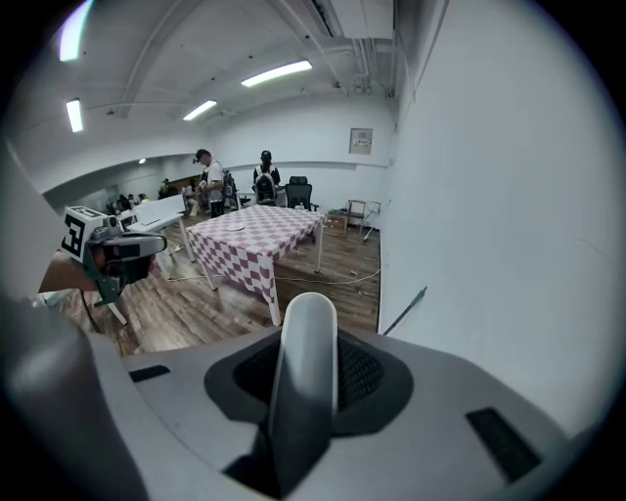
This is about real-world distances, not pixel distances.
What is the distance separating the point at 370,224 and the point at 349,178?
1.159 m

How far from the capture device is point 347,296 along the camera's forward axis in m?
1.548

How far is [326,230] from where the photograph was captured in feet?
10.424

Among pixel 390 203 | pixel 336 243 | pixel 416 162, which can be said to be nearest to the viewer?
pixel 416 162

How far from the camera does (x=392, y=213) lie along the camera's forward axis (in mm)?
1837

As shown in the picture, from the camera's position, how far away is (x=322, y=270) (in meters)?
1.926

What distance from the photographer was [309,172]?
10.884 ft

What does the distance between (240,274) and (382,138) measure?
3448 millimetres

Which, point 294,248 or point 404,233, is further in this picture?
point 294,248

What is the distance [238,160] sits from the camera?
12.476 ft

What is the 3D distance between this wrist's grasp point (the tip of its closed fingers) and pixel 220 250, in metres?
1.073

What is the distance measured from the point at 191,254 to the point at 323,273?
200.8 centimetres

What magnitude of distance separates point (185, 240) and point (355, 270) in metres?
2.483

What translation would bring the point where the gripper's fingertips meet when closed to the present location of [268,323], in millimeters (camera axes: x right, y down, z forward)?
(-379, 556, 1109)

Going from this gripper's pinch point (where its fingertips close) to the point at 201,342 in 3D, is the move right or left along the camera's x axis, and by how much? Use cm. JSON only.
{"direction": "left", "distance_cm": 92.3}

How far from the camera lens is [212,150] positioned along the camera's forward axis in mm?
3920

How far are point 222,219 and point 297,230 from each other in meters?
0.821

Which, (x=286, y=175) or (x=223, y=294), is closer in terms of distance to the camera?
(x=223, y=294)

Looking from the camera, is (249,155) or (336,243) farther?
(249,155)

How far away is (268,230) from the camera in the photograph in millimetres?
1082

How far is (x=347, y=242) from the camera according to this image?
271.2cm

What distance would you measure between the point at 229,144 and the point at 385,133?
4.395 m

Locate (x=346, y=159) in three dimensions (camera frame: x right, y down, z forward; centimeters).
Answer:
(75.5, -208.5, 283.2)

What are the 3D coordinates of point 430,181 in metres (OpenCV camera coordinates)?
(0.680, -0.421, 0.658)

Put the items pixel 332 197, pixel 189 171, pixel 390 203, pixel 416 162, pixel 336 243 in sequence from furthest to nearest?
pixel 189 171
pixel 332 197
pixel 336 243
pixel 390 203
pixel 416 162

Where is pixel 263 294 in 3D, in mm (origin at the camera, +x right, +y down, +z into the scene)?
(-319, 258, 931)

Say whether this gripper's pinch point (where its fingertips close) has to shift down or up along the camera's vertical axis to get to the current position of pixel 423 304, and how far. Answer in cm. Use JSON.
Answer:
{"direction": "down", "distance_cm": 16.2}
